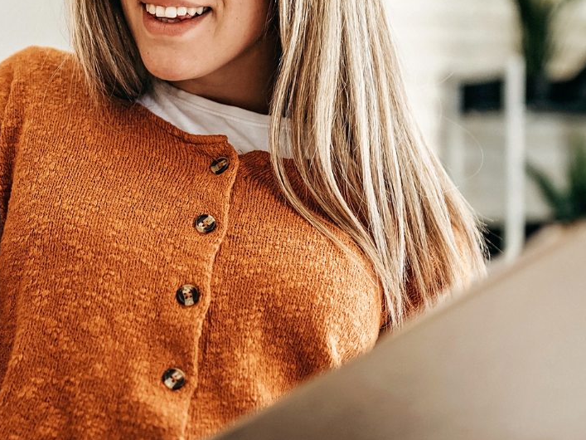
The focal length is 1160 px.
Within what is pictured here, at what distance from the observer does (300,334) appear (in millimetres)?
1123

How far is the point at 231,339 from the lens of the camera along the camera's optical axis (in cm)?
110

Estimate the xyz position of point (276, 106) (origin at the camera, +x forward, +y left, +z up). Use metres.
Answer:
(1.23, 0.02, 0.12)

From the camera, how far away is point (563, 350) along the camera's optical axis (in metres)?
0.59

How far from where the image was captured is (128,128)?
122cm

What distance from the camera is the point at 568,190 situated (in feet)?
12.2

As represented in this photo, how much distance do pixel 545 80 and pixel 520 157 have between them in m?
0.28

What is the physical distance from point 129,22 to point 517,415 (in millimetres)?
771

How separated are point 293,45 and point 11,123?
313 millimetres

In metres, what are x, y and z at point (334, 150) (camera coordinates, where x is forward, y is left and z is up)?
(1.25, -0.04, 0.07)

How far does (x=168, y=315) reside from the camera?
1.07 metres

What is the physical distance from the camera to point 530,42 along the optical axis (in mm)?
3662

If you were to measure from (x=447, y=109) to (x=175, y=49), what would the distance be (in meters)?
2.64

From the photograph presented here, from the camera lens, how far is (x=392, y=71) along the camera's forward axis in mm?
1339

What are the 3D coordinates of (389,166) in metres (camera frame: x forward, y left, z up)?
(1.27, -0.10, 0.06)

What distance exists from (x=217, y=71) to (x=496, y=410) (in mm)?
745

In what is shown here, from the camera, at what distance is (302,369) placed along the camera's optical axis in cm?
113

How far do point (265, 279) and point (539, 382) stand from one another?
0.53 m
